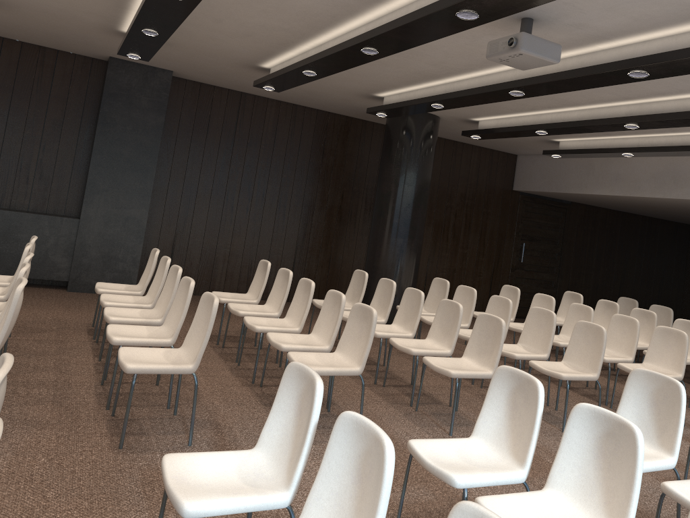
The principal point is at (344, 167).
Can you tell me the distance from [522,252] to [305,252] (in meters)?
4.54

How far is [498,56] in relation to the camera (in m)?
4.23

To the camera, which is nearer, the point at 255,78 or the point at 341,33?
the point at 341,33

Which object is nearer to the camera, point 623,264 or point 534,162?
point 534,162

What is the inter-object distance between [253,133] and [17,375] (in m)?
5.31

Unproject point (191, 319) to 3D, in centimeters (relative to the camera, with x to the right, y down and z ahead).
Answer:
(-188, 185, 719)

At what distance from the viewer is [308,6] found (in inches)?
186

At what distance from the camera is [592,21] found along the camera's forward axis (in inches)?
163

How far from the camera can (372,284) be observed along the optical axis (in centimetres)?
842

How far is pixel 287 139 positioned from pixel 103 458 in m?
6.46

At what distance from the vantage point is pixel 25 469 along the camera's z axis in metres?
3.10

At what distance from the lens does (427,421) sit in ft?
15.8

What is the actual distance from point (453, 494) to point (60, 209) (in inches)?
256

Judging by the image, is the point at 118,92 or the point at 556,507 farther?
the point at 118,92

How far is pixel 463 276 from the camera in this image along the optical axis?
10975mm

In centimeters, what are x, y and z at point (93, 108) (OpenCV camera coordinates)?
(-350, -82, 820)

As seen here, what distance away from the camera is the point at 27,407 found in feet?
12.8

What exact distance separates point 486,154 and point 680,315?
6747 millimetres

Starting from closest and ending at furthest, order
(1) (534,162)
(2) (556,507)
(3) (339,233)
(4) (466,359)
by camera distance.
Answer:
(2) (556,507), (4) (466,359), (3) (339,233), (1) (534,162)

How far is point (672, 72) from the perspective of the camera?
4250 millimetres

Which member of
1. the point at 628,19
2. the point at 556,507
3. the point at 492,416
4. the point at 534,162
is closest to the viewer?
the point at 556,507

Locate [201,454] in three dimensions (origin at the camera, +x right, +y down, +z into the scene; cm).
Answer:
(-62, 123, 253)

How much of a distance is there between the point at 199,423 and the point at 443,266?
729cm
